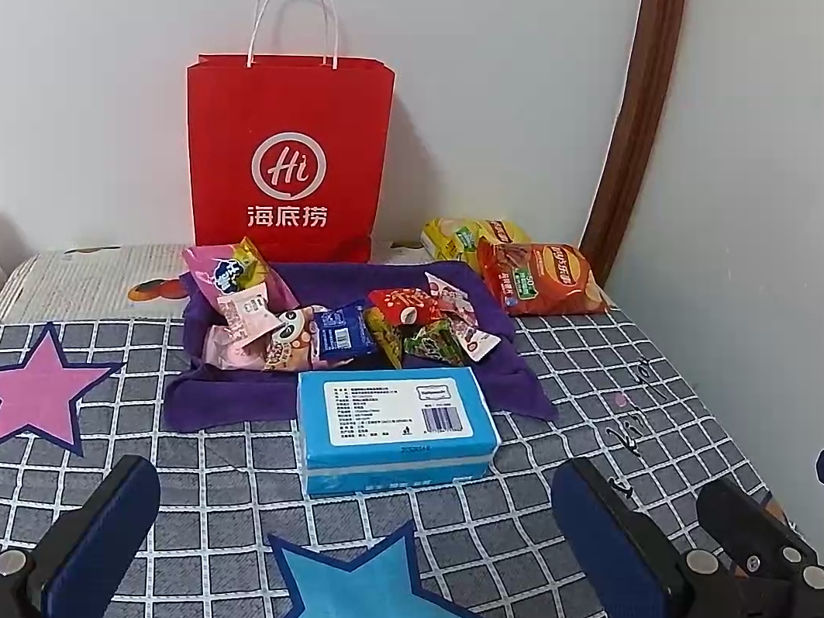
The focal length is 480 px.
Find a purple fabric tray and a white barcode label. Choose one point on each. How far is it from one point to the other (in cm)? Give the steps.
Purple fabric tray: pixel (206, 396), depth ~ 40.3 cm
White barcode label: pixel (412, 410), depth ~ 37.8 cm
Difference in the image plane ~ 17.7 cm
Depth difference = 40.3 - 37.8 = 2.5 cm
Straight-line distance = sqrt(difference in the image plane**2 + depth difference**2) = sqrt(17.7**2 + 2.5**2) = 17.9 cm
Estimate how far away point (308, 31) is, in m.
0.527
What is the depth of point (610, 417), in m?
0.466
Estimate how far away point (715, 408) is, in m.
0.594
